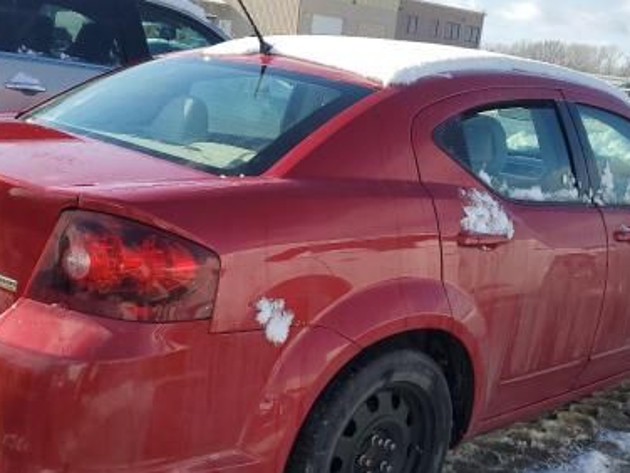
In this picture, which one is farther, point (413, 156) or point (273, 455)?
point (413, 156)

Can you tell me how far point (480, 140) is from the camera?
10.1 ft

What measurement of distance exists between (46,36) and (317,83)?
2.96m

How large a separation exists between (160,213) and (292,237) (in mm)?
382

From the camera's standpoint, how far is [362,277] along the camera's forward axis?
249cm

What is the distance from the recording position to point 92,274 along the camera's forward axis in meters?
2.07

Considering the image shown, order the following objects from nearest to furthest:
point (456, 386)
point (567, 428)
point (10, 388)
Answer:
point (10, 388) → point (456, 386) → point (567, 428)

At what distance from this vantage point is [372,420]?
2.71m

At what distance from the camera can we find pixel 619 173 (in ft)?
12.4

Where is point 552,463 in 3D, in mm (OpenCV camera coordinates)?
(1014, 970, 3675)

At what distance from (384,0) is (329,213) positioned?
249 ft

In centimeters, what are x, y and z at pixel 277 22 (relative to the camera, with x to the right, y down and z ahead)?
(-283, -1605, 6724)

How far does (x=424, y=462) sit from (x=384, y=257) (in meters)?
0.79

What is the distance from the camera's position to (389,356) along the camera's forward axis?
8.62 ft

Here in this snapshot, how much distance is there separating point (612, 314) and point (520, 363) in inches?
26.3

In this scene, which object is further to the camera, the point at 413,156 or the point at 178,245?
the point at 413,156

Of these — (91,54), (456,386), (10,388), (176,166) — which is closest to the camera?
(10,388)

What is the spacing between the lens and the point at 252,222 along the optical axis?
2232 mm

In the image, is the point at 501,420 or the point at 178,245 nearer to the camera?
the point at 178,245

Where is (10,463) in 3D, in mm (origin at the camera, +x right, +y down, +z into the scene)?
(-715, 534, 2038)

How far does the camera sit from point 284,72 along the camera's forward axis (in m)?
3.15

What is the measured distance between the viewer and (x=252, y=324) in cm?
221

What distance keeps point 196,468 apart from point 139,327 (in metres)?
0.42
